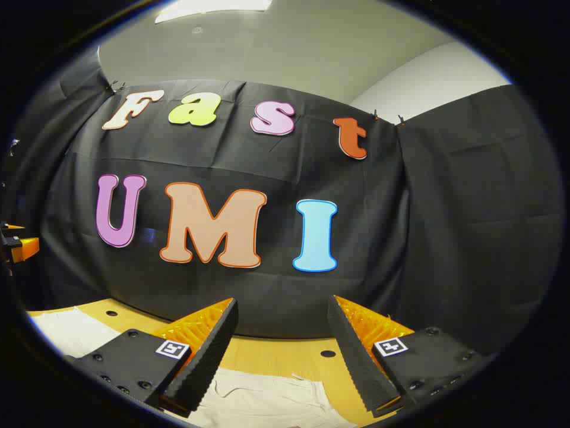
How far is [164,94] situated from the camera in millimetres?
590

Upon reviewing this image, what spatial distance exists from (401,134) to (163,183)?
48.48 inches

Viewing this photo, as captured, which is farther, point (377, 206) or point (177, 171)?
point (377, 206)

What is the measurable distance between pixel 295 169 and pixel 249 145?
20.2cm

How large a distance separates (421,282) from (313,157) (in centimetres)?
75.8

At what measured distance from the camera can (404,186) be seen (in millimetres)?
806

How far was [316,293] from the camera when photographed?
61.8cm

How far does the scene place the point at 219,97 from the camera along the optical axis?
68.9 cm

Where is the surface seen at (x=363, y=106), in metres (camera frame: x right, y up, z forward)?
(0.856, 1.340, 1.659)

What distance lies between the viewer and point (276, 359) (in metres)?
0.448

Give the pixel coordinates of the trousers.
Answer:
[264,400]

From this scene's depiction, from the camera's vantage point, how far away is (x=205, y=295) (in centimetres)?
57.1

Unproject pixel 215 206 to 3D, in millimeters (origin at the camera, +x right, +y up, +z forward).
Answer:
(-234, 29, 610)

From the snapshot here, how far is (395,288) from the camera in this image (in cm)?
68.9

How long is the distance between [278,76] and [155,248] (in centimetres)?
230.5

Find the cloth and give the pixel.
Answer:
[74, 333]

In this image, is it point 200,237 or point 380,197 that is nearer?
point 200,237

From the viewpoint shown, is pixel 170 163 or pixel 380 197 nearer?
pixel 170 163

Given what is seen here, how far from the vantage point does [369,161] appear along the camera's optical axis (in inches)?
30.78
